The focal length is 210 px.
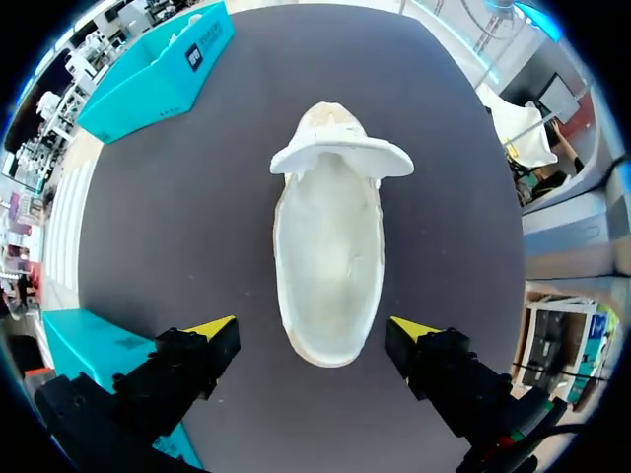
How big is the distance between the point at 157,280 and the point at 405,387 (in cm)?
39.4

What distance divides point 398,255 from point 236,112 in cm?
33.2

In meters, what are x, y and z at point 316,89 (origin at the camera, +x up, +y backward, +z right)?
(0.260, -0.287, 0.006)

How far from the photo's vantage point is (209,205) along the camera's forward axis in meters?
0.26

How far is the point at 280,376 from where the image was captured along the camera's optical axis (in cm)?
22.7

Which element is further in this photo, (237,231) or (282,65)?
(282,65)

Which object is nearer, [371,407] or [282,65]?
[371,407]

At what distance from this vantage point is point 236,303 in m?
0.24

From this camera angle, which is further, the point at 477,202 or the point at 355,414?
the point at 477,202

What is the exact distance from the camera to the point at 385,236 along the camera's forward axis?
9.90 inches

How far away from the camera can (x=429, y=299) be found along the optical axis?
0.786ft

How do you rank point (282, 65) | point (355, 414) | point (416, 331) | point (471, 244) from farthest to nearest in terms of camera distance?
point (282, 65) → point (471, 244) → point (355, 414) → point (416, 331)

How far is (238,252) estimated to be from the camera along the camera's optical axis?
0.25 meters

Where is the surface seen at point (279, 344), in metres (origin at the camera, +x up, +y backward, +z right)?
(-0.127, -0.233, -0.042)

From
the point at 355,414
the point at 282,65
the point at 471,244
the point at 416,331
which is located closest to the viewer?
the point at 416,331

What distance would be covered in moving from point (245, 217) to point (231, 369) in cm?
20.6

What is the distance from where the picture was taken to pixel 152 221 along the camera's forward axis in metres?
0.26

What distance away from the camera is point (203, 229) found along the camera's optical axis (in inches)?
9.98

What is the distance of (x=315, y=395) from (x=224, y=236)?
24.3 centimetres

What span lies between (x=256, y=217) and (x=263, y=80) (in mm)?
271

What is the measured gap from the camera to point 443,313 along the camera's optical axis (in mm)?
236

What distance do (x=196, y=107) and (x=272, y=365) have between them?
0.45 meters

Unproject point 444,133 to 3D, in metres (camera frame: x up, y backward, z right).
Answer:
(0.188, -0.275, 0.228)
